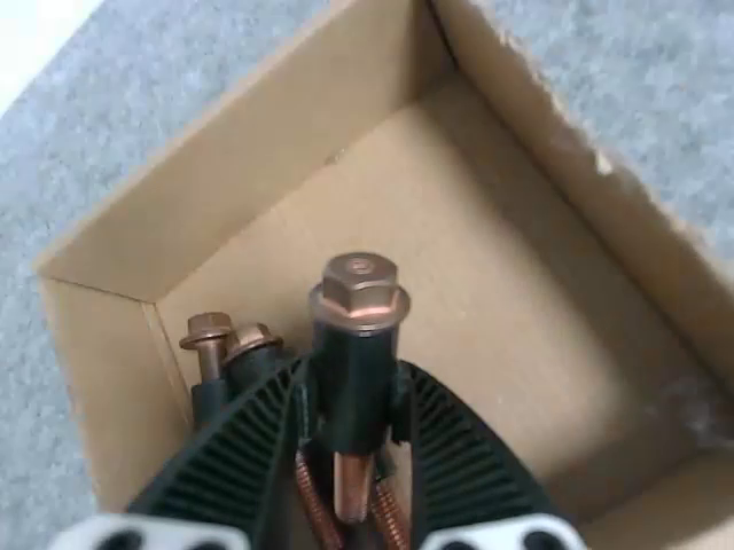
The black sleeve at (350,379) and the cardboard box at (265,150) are 0.098 metres apart.
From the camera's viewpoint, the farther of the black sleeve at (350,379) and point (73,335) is point (73,335).
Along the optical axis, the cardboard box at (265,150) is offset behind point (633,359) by 0.033 metres.
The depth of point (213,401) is 0.168 metres.
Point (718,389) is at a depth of 0.135 metres.
